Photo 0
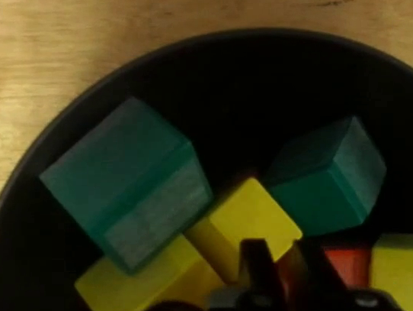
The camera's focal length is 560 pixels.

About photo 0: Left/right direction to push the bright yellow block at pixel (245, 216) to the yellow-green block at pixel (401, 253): right.
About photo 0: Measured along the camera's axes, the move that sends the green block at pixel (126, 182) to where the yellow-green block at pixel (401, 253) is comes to 0.089 metres to the right, 0.022 metres down and 0.024 metres forward.
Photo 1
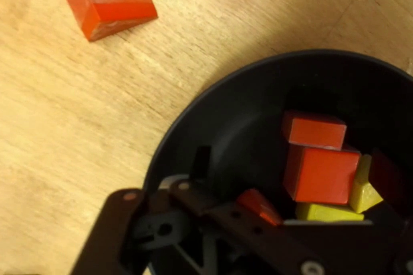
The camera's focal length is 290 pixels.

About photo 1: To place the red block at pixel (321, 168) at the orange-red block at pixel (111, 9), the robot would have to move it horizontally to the left in the image.
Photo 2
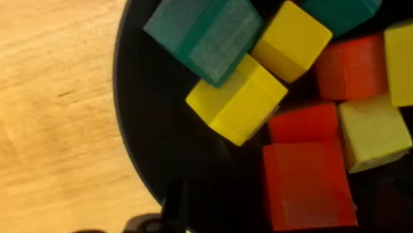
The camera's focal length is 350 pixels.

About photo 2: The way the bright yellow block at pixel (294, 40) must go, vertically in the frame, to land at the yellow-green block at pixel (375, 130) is down.
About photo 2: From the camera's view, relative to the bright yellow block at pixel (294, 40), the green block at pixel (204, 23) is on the left.
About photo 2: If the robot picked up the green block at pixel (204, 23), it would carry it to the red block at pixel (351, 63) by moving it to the right in the frame.
